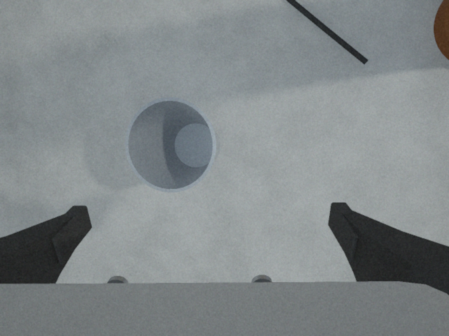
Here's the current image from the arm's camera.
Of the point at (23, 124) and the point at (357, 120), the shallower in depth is the point at (357, 120).
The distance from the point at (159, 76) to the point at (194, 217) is 17.4 cm.
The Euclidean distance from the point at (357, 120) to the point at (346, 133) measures 1.7 cm.
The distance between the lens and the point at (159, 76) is 32.5 cm.
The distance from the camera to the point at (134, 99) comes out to 33.2 cm.
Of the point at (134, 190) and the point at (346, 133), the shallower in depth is the point at (346, 133).
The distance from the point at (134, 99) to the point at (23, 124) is 16.0 cm.
